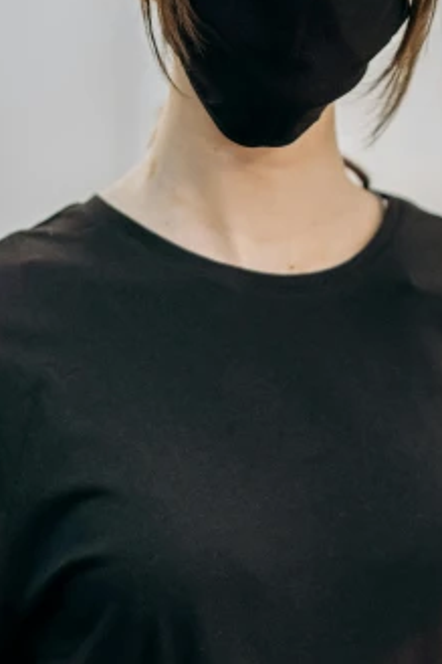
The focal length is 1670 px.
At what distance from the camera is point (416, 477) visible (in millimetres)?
1046

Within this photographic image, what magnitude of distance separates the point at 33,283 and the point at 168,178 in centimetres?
12

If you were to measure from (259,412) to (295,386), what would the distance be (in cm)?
3

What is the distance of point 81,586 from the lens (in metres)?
1.00

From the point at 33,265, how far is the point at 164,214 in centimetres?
10

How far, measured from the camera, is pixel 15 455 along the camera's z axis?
1017 millimetres

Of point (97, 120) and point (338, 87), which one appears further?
point (97, 120)

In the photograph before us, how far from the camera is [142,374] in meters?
1.03

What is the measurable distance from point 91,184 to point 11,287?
76cm

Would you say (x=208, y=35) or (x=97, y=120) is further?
(x=97, y=120)

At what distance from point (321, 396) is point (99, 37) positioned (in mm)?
856

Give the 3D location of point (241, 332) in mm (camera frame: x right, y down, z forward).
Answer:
(13, 0, 1050)

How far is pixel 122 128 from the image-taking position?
184 cm

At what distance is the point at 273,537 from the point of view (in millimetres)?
998

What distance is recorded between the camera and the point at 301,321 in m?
1.07

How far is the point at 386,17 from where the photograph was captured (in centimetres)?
103

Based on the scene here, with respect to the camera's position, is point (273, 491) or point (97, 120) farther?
point (97, 120)

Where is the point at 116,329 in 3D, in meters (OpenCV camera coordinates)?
(-0.07, 0.00, 1.04)

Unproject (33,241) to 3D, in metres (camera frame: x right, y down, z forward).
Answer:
(-0.12, -0.06, 1.09)

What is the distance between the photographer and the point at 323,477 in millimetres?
1025

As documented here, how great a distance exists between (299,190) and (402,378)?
0.14 metres
